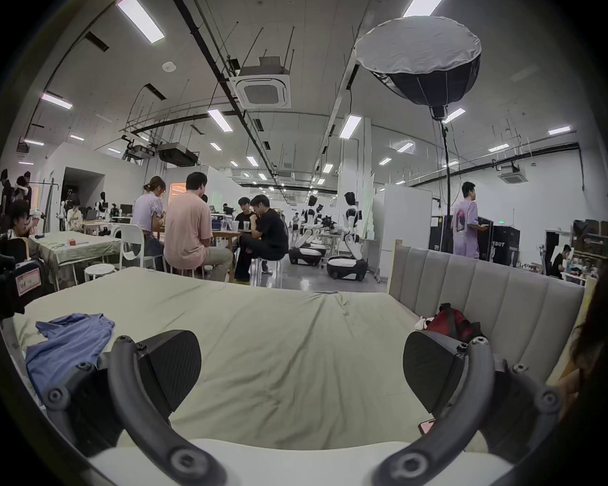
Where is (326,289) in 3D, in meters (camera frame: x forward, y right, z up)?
(2.517, 0.320, -0.663)

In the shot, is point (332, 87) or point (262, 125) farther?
point (262, 125)

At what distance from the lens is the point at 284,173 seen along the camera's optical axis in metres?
8.159

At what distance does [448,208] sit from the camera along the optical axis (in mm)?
1073

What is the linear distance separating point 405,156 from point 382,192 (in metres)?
5.005

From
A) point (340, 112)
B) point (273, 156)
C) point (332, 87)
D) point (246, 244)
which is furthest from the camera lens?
point (273, 156)

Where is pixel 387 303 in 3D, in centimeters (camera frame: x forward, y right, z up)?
(96.5, 49.1, -36.0)

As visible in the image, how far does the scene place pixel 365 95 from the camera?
4.079 m

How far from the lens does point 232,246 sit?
2.148 metres

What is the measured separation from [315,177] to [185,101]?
20.563 feet

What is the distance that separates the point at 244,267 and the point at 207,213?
958mm

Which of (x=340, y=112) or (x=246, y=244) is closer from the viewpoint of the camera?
(x=246, y=244)

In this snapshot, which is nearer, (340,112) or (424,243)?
(424,243)

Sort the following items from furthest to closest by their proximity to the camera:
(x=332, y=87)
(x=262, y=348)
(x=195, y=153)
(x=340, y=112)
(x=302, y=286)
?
(x=195, y=153) > (x=340, y=112) > (x=332, y=87) > (x=302, y=286) > (x=262, y=348)

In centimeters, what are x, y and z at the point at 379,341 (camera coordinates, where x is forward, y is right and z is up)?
(60.1, 29.3, -38.3)

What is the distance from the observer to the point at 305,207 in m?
4.017

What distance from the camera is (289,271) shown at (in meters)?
3.367

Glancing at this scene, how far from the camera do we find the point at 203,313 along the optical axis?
67.8 centimetres

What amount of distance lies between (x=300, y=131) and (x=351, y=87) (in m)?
2.983

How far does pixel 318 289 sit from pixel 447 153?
2224 mm

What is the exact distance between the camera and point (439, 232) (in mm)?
3722

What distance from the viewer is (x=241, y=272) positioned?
2.241 m

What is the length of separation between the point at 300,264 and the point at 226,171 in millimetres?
6152
